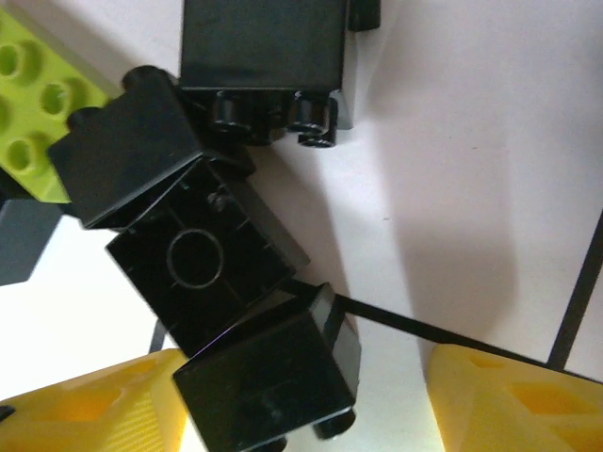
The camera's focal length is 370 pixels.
- Report the depth value at pixel (186, 24). Report lengths in centimetres.
- 6.9 centimeters.
- Let me know the depth of pixel (180, 348). Report lengths in centimetres.
- 8.1 centimeters.
- What's the depth of pixel (344, 250) in this frame in centimetres?
- 9.6 centimeters.
- What's the z-distance of pixel (215, 194) from the camera in centimetres?
- 7.7 centimeters.
- How much distance separates the camera from pixel (80, 347) in centimetres?
- 11.3 centimeters.
- I'd like the distance from the camera to pixel (87, 100). Report lengths in centimetres.
- 9.2 centimeters.
- Calculate the distance from pixel (80, 347) to pixel (215, 194). Report lengths in centimetres.
- 7.5 centimeters.
- How far would I have to move to get from pixel (73, 274) to pixel (180, 348) in a straight line in centimetres?
- 5.5 centimeters.
